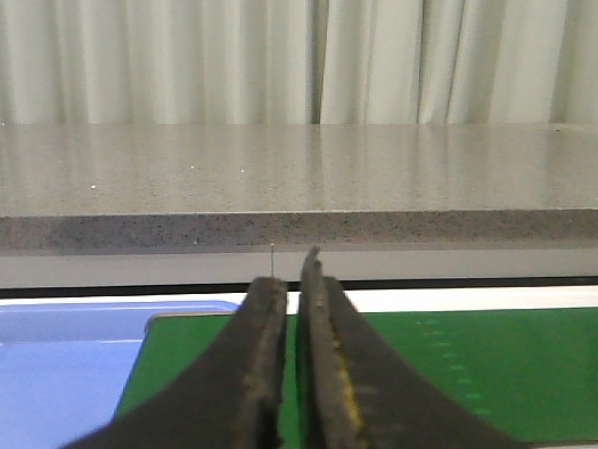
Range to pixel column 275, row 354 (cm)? Roughly 9.2 centimeters from the viewpoint.
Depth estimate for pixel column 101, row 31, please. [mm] About 1125 millimeters from the camera.
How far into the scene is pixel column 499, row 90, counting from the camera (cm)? Estimated at 123.8 centimeters.
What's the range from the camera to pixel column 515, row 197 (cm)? Depth: 65.6 centimeters.
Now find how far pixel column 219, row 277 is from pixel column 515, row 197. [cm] That's roughly 35.6 centimeters.
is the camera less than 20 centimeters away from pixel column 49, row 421 No
